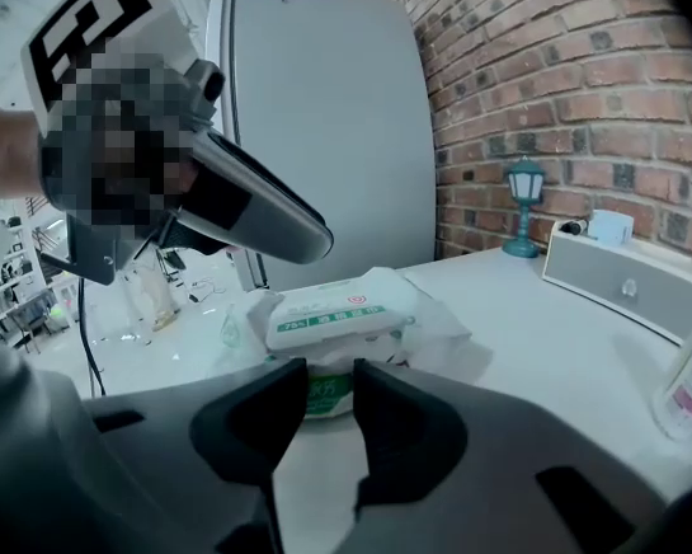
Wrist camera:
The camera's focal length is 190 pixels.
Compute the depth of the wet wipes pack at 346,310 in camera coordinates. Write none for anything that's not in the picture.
About 144 millimeters

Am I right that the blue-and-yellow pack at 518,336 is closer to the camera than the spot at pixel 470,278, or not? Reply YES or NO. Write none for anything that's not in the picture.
none

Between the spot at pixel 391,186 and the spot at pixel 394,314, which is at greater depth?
The spot at pixel 391,186

